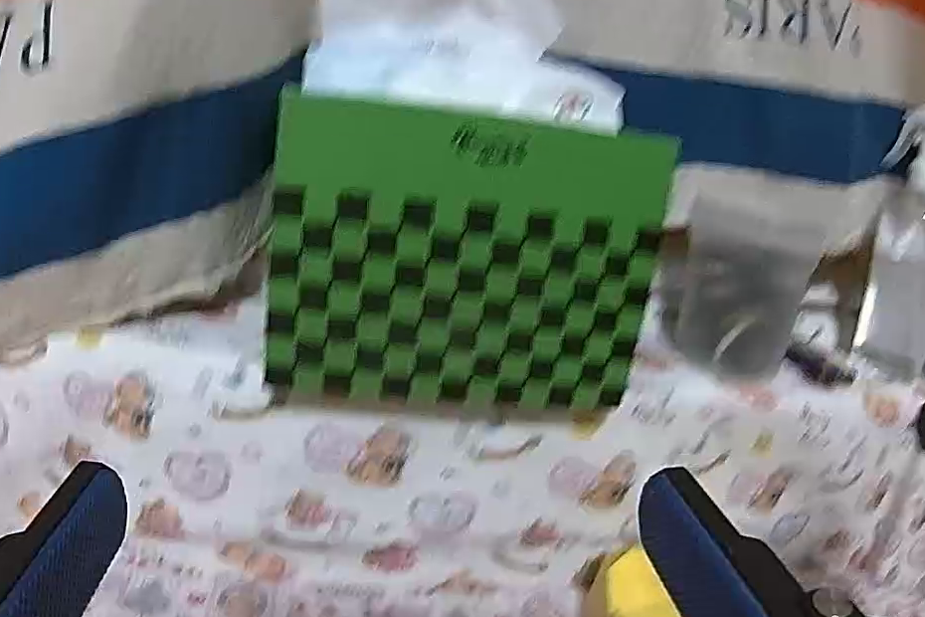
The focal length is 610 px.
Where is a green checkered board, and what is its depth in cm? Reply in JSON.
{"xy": [450, 258], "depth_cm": 25.3}
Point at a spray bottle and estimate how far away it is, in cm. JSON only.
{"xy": [903, 298], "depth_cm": 34.4}
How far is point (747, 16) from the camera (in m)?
0.333
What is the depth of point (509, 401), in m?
0.277
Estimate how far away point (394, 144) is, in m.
0.237
